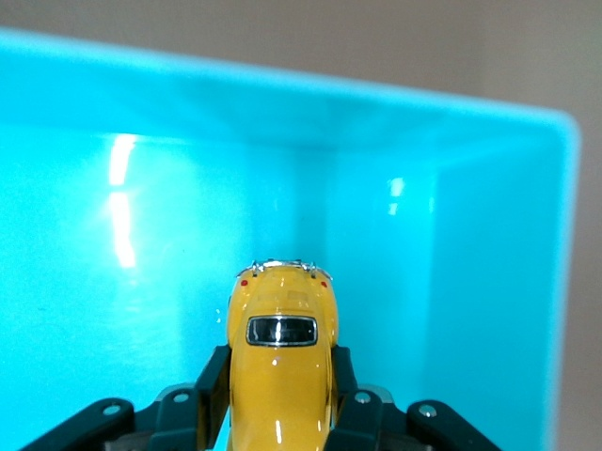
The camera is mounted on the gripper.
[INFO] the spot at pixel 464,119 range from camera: 16.1 cm.
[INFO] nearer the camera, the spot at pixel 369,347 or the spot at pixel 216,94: The spot at pixel 216,94.
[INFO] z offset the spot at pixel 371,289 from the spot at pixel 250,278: 10.4 cm.
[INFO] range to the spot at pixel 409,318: 25.7 cm.
